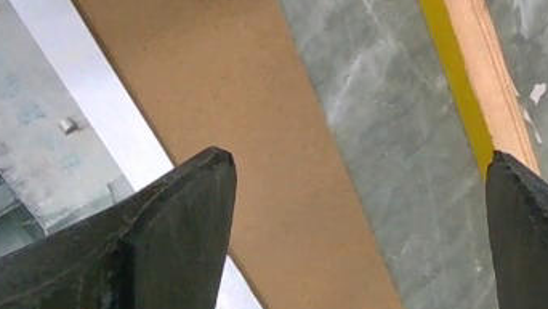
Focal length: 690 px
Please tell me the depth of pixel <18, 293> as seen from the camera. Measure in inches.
That's 3.2 inches.
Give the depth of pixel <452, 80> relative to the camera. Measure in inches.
It's 9.9 inches away.
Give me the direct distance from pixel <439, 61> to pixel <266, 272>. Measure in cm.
Somewhere around 9.9 centimeters.
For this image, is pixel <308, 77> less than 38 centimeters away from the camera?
yes
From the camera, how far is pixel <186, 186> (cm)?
12.2 centimeters or so.
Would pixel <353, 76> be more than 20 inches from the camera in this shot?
no
